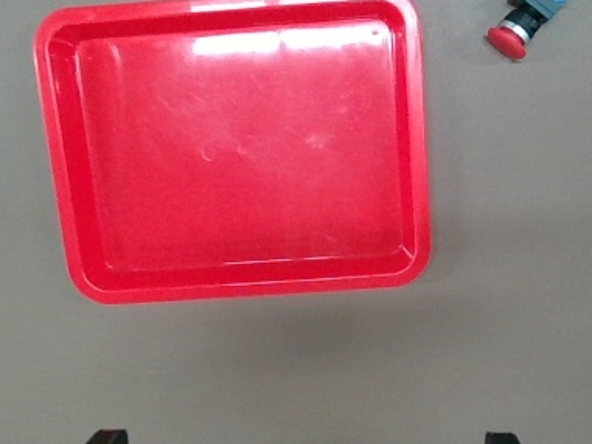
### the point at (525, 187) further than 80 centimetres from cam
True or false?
false

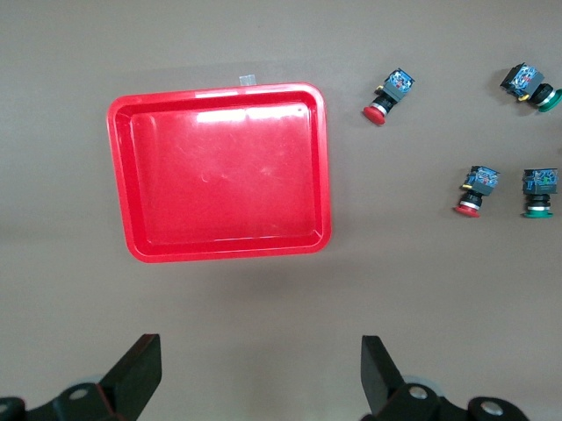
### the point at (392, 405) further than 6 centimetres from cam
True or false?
true

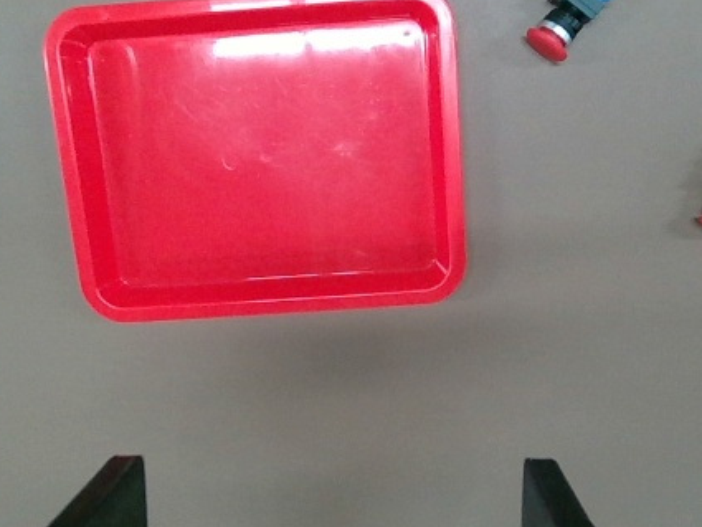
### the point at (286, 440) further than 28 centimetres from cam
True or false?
true

